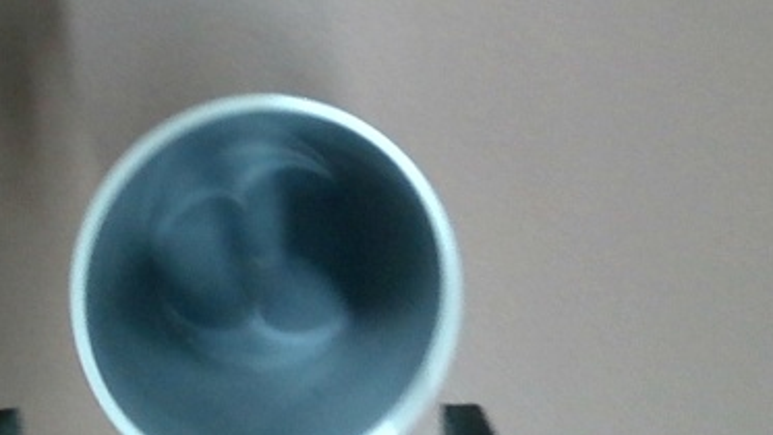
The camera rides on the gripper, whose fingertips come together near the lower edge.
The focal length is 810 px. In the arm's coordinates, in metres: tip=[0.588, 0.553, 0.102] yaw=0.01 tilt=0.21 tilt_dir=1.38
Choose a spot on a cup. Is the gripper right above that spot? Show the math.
Cup: at (266, 276)
Going straight down, the gripper lands at: (238, 360)
Error right in the picture ≈ 0.008 m
Error up in the picture ≈ 0.023 m
Picture right, in the arm's axes = (cos(yaw), sin(yaw)) = (cos(0.01), sin(0.01)) = (1.000, 0.010)
Picture up, in the arm's axes = (-sin(yaw), cos(yaw)) = (-0.010, 1.000)
Move = error right * picture right + error up * picture up = 0.008 * (1.000, 0.010) + 0.023 * (-0.010, 1.000) = (0.008, 0.023) m
New position = tip + move = (0.588, 0.553) + (0.008, 0.023) = (0.596, 0.576) m
Length of the move = sqrt(0.008^2 + 0.023^2) = 0.024 m
Lined up (within 0.02 m)? 0.024 >= 0.02, so no
